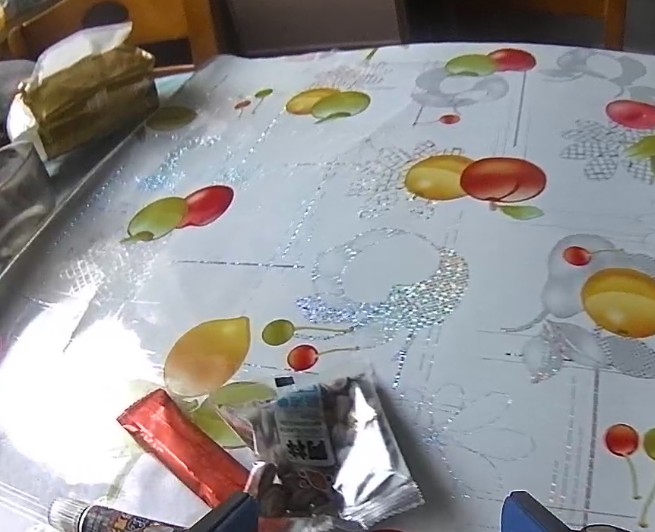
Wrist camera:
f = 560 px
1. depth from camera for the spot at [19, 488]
It's about 0.287m away.
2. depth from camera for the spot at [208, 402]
It's about 0.303m away.
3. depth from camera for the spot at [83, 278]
It's about 0.419m away.
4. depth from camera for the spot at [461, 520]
It's about 0.222m away.
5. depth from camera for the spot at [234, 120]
It's about 0.560m away.
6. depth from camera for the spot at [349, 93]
It's about 0.546m away.
